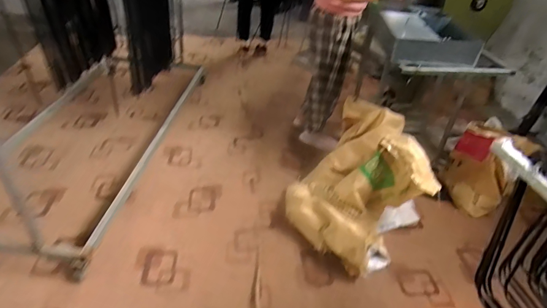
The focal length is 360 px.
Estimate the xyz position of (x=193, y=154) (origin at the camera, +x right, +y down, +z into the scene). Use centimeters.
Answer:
(-49.6, 0.6, 222.4)

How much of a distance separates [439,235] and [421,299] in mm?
452

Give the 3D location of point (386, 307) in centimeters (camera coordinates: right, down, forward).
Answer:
(50.4, 68.4, 159.9)

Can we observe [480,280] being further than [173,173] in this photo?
No

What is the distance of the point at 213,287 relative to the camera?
1540mm

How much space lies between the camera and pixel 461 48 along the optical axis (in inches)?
67.68

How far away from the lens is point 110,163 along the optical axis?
7.154 feet

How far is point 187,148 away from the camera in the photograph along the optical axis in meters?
2.261

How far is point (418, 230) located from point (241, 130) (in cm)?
131.6

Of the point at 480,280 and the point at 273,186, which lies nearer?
the point at 480,280

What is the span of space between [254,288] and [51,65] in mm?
2048

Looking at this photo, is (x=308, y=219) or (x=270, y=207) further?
(x=270, y=207)

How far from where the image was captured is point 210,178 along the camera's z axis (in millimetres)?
2097

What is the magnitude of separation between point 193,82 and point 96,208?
3.659ft

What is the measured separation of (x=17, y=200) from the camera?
176.2 centimetres

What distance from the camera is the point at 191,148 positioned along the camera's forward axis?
226.7 centimetres

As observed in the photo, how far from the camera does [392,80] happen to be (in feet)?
8.552

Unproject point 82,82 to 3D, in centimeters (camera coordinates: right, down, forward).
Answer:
(-132.8, -49.7, 249.5)

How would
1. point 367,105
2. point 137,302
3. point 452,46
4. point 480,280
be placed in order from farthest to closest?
point 367,105 > point 452,46 > point 137,302 > point 480,280

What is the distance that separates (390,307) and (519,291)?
526mm

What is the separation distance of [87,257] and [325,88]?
1.492m

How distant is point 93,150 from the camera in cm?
220.3

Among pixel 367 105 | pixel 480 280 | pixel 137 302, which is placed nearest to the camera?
pixel 480 280
